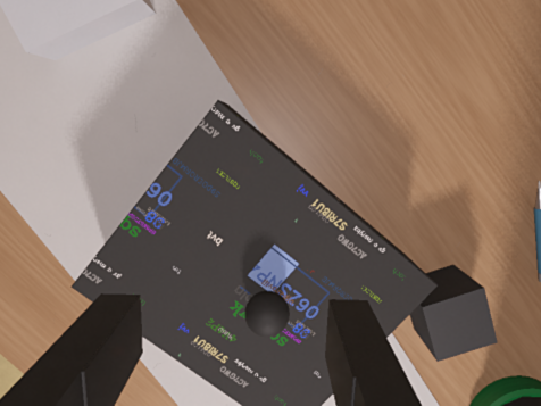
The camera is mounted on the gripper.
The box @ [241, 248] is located 13.5 cm from the end effector's fingertips.
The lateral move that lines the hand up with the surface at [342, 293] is 6.1 cm right.
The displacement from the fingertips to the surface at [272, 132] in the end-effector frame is 1.3 cm right, 5.4 cm up and 20.2 cm forward.
